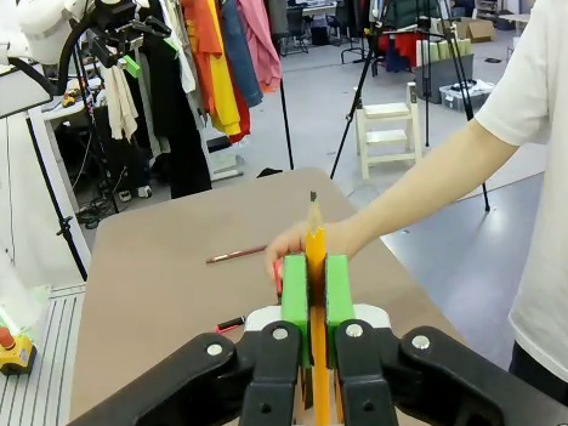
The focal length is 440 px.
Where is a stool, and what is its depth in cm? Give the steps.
Location: (401, 111)
Opposite edges: (356, 133), (419, 128)
Apparent size = sqrt((419 - 356)^2 + (133 - 128)^2) = 63 px
True size: about 44.7 cm
Depth = focal length * true size / apparent size = 440 * 44.7 / 63 = 312.2 cm
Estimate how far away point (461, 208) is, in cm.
254.1
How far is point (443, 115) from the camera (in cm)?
393.1
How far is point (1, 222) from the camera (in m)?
1.644
